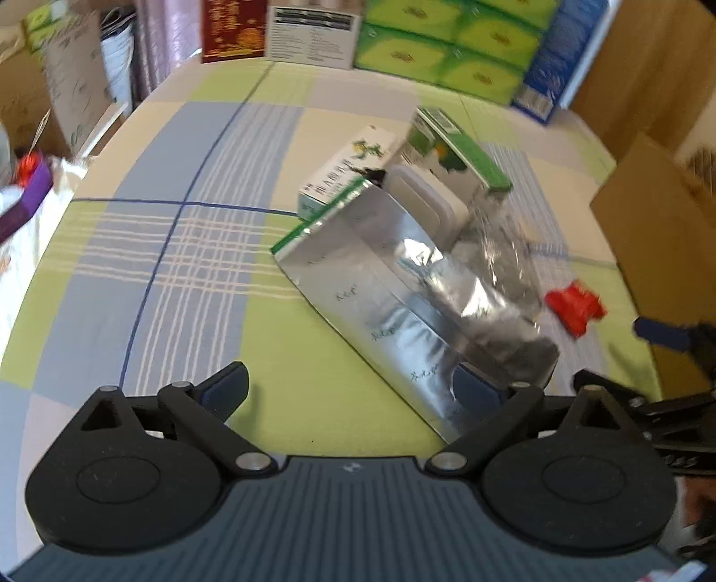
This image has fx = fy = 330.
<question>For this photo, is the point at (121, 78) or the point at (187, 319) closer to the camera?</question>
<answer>The point at (187, 319).</answer>
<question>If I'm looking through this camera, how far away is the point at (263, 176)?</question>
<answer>Around 27.1 centimetres.</answer>
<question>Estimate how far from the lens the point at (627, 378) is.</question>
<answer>Around 22.0 centimetres.</answer>
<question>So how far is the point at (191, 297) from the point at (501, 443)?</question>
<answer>Around 19.6 centimetres.</answer>
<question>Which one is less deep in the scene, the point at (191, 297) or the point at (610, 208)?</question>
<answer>The point at (191, 297).</answer>
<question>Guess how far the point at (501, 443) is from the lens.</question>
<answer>Around 6.6 centimetres.</answer>
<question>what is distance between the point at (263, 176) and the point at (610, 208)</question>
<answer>Around 39.5 centimetres.</answer>
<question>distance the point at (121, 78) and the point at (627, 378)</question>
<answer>Around 162.4 centimetres.</answer>
